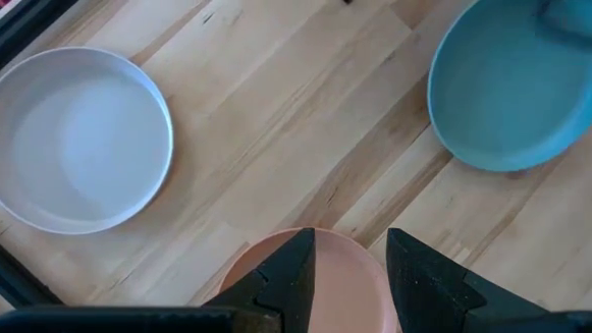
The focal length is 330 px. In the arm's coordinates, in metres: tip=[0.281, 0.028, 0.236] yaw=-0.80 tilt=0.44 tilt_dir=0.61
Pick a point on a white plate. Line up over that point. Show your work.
White plate: pixel (86, 136)
Going straight down, the gripper lands at: (318, 223)
Gap right in the image ≈ -0.242 m
Gap up in the image ≈ 0.091 m
Image right, in the arm's axes = (cos(yaw), sin(yaw)) = (cos(-0.80), sin(-0.80)) = (0.697, -0.717)
Image up, in the arm's axes = (-sin(yaw), cos(yaw)) = (0.717, 0.697)
Move = gap right * image right + gap up * image up = -0.242 * (0.697, -0.717) + 0.091 * (0.717, 0.697) = (-0.103, 0.237) m
New position = tip + move = (0.281, 0.028) + (-0.103, 0.237) = (0.178, 0.265) m
Length of the move = sqrt((-0.103)^2 + 0.237^2) = 0.258 m
Lined up already (within 0.02 m)? 0.258 >= 0.02, so no
